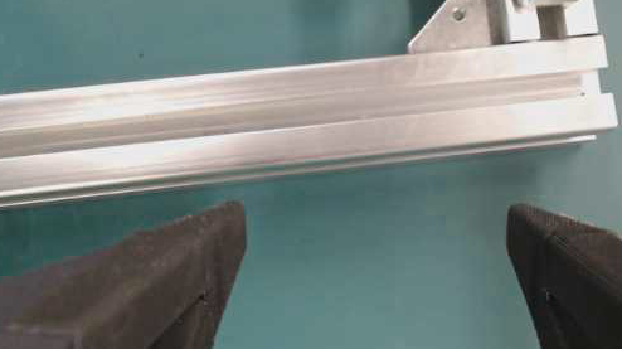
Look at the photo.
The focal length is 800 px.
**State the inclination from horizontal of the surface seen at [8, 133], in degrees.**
18°

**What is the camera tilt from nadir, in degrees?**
9°

